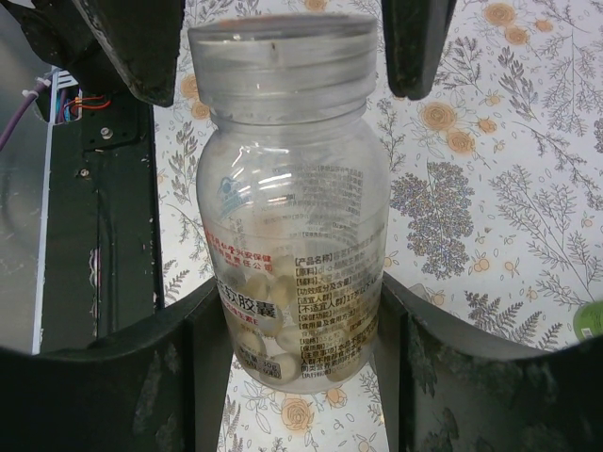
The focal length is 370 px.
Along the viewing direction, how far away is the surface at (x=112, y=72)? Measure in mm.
approx. 436 mm

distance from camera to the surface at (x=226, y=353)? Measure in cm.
approx. 12.5 cm

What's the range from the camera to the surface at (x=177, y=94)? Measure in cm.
approx. 46.8 cm

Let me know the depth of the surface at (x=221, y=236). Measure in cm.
approx. 8.8 cm

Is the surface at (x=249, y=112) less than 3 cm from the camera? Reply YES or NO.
NO

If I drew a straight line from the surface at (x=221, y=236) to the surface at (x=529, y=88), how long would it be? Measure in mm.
approx. 478 mm

